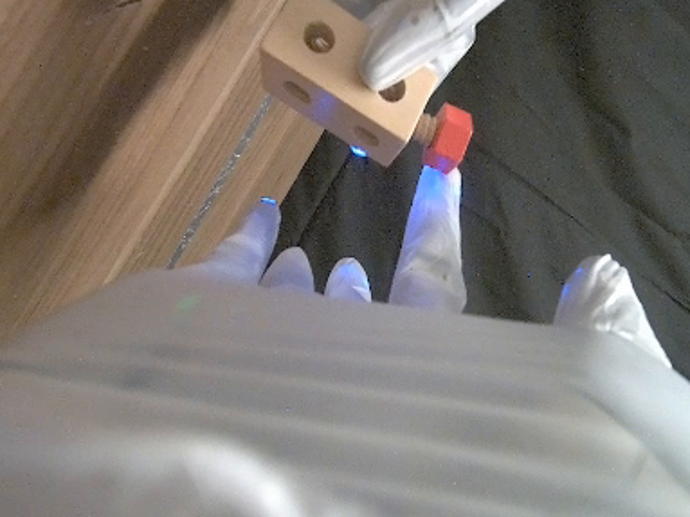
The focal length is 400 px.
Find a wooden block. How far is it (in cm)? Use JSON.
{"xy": [314, 40], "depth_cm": 13.9}
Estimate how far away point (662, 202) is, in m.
0.69
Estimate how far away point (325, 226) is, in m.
0.62
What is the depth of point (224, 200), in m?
0.40
